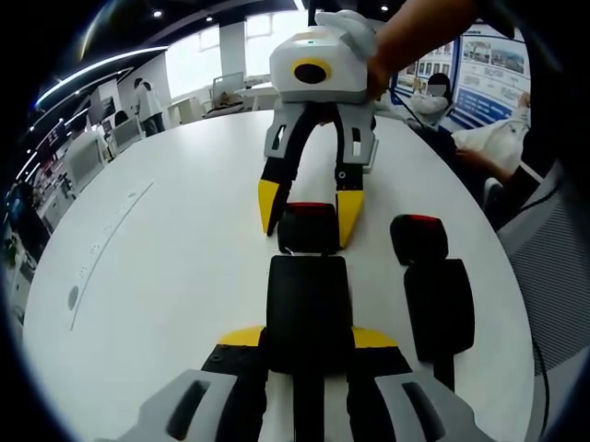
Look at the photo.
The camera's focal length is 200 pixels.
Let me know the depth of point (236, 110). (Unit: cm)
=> Estimated at 192 centimetres.
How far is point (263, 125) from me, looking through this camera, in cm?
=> 43 centimetres or so.
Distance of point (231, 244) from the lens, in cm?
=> 18 centimetres from the camera.
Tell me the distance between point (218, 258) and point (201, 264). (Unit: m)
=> Approximately 0.02 metres.
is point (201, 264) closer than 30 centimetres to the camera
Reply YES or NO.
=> YES
